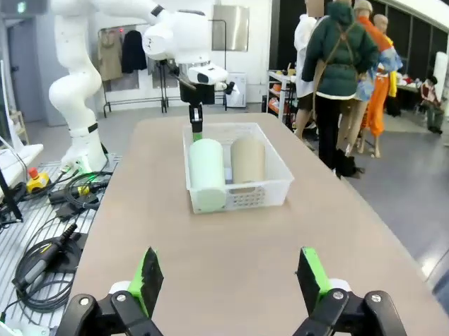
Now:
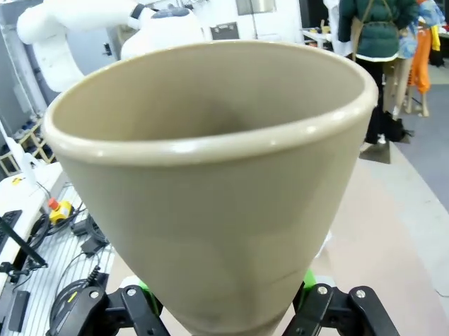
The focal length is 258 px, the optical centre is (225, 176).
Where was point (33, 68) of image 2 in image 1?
[11, 65]
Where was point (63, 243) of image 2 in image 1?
[37, 210]
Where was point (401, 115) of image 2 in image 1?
[354, 154]
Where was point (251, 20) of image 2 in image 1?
[223, 57]
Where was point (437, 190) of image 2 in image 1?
[384, 217]
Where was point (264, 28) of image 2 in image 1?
[234, 66]
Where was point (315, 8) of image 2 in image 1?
[283, 52]
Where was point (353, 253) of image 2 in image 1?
[311, 205]
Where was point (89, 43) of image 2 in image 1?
hidden
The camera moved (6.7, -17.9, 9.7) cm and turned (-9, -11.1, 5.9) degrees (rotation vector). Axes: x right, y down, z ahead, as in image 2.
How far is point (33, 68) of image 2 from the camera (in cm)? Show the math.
Match in image 1: (11, 65)
Lens distortion: too large to triangulate
Depth ≈ 340.1 cm
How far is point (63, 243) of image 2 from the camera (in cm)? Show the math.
Match in image 1: (37, 210)
Lens distortion: too large to triangulate
Depth ≈ 74.2 cm
